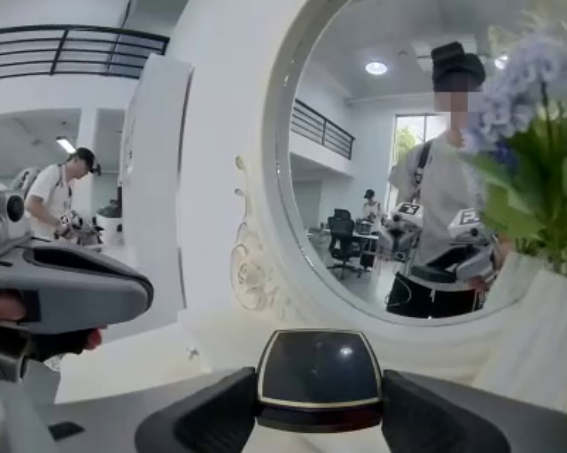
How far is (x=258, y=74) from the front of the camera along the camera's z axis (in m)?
0.381

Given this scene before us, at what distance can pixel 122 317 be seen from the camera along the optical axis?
0.380ft

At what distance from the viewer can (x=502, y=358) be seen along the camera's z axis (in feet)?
0.261

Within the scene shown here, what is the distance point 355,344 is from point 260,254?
30.8cm

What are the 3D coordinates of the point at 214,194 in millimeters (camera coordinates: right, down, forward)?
(-162, -77, 513)

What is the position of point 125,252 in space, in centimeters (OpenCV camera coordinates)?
(-91.5, 11.6, 112.6)

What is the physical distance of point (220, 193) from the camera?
49.2 cm

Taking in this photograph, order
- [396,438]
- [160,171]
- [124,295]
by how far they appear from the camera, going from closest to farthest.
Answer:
[396,438] < [124,295] < [160,171]

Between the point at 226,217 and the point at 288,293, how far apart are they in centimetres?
23.5

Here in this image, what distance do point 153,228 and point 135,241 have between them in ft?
0.425

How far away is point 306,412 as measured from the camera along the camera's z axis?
7.0 centimetres

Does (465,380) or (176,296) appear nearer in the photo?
(465,380)

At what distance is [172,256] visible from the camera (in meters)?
1.246

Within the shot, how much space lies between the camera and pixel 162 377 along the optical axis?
1.106 feet

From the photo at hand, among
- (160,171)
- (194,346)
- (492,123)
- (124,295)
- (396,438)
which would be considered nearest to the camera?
(396,438)

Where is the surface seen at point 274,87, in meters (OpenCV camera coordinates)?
(-0.022, -0.249, 0.364)

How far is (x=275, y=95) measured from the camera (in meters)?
0.369

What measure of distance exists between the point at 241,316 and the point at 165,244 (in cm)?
100.5

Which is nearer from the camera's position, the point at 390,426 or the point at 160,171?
the point at 390,426

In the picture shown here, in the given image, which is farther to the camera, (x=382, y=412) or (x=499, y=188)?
(x=499, y=188)

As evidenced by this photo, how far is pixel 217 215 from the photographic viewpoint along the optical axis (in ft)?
1.670

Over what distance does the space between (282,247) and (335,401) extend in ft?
0.900

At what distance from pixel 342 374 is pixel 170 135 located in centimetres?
139.6
